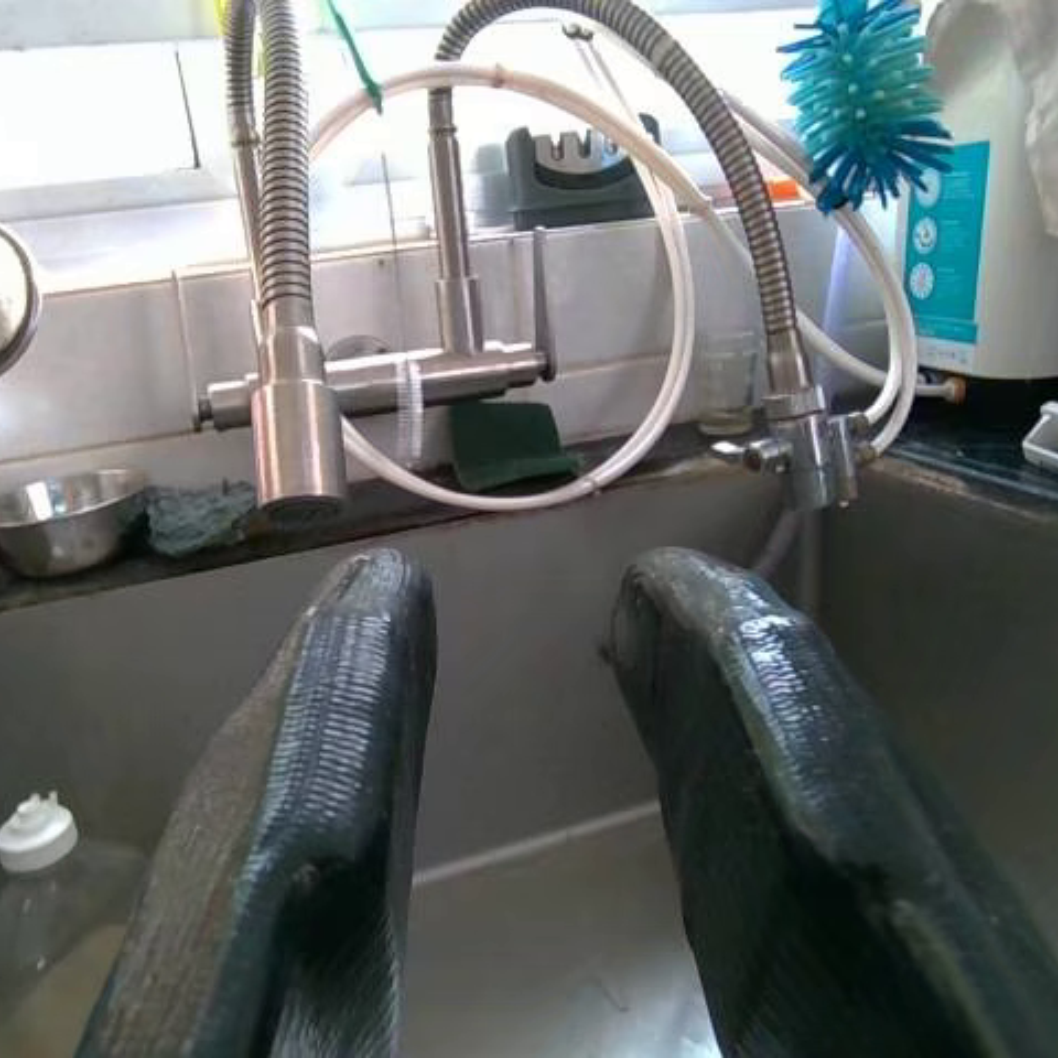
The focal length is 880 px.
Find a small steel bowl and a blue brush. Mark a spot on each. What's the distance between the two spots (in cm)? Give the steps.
Small steel bowl: at (56, 527), depth ≈ 40.8 cm
Blue brush: at (869, 131), depth ≈ 37.0 cm
Difference in the image plane ≈ 40.0 cm
Depth difference = 40.8 − 37.0 = 3.8 cm
Total distance = √(difference in the image plane² + depth difference²) = √(40.0² + 3.8²) = 40.2 cm
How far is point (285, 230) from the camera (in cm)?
24.9
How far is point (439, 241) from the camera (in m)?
0.449
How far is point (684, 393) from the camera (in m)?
0.537
